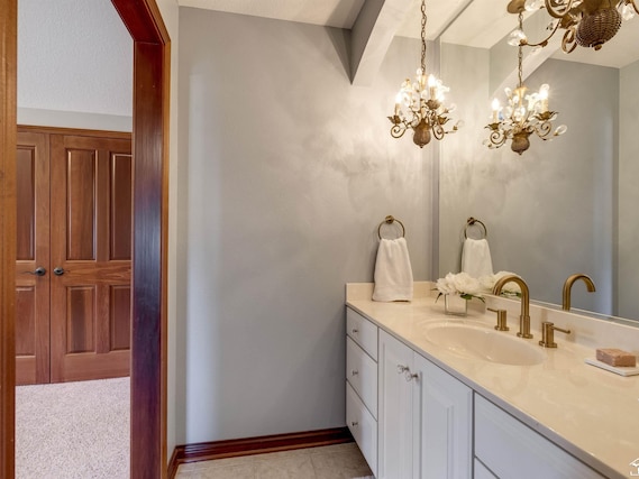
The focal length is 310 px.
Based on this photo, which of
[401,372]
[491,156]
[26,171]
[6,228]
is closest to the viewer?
[6,228]

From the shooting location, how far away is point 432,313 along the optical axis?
1595mm

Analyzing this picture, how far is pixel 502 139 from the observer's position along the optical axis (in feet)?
5.16

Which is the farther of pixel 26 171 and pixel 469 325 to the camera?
pixel 26 171

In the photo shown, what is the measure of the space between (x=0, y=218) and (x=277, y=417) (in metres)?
1.74

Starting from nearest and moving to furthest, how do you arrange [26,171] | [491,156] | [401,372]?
[401,372] < [491,156] < [26,171]

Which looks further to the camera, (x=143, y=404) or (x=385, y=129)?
(x=385, y=129)

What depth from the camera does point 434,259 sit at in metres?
2.02

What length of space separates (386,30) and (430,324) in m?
1.50

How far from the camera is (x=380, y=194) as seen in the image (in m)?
1.95

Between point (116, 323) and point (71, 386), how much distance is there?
0.57 m

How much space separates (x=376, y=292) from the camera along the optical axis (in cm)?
187

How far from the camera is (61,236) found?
2.55m

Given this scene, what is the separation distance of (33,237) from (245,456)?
243 cm

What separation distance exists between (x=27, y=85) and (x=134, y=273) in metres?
2.00

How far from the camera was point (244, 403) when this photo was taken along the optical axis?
5.86ft

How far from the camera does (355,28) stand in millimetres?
1848

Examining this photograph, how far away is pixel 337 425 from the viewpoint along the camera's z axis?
6.21ft

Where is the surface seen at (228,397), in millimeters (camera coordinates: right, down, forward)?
(-523, 910, 1767)

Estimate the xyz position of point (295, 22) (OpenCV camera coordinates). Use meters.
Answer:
(-0.14, -1.29, 1.84)

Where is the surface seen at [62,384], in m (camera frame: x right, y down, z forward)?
(-2.16, 1.22, 2.56)

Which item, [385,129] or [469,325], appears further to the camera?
[385,129]

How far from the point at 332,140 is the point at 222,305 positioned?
1.18 m
